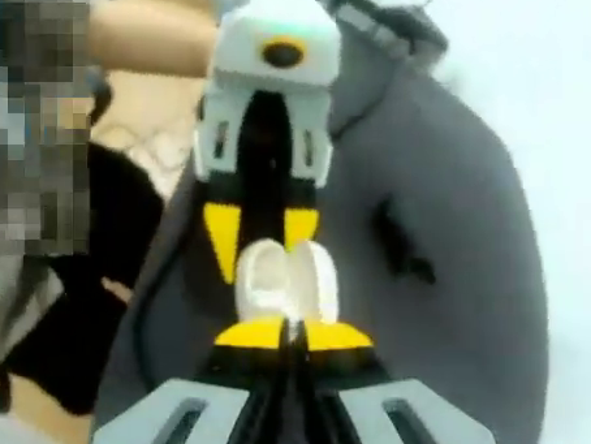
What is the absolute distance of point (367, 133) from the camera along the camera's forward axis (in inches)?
11.97

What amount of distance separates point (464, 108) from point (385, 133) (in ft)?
1.32

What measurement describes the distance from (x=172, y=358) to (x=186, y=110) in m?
1.32

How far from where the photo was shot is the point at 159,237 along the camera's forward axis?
0.564 feet

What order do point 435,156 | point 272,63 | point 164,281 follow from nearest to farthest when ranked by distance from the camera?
1. point 272,63
2. point 164,281
3. point 435,156

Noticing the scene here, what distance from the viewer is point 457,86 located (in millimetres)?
880

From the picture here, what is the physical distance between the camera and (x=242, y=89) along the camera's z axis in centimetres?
15.9

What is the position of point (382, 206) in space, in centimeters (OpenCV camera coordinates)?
(8.4, -1.4, 26.0)

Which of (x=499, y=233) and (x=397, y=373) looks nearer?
(x=397, y=373)

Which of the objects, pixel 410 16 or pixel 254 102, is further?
pixel 410 16

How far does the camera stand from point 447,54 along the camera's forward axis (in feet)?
3.10

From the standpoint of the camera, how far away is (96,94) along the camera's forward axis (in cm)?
35.0

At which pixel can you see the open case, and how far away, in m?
(288,280), 0.155 m

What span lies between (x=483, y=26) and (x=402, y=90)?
866 millimetres

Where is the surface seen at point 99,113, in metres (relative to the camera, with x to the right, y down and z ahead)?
(-0.369, -0.190, 0.390)

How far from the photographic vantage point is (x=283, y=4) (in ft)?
0.34

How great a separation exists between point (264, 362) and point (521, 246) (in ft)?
1.80

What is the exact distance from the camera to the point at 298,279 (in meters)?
0.15
